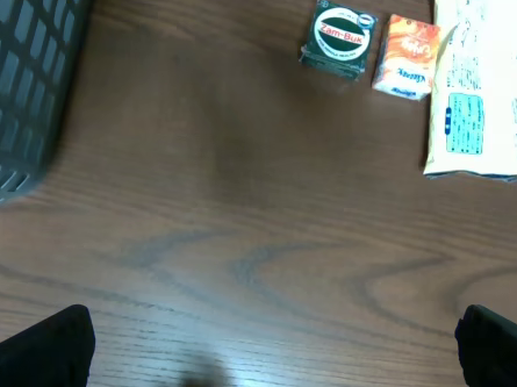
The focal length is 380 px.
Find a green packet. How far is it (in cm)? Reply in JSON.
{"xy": [335, 50], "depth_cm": 36.0}
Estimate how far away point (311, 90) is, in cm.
37.8
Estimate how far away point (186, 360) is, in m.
0.331
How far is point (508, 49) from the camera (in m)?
0.371
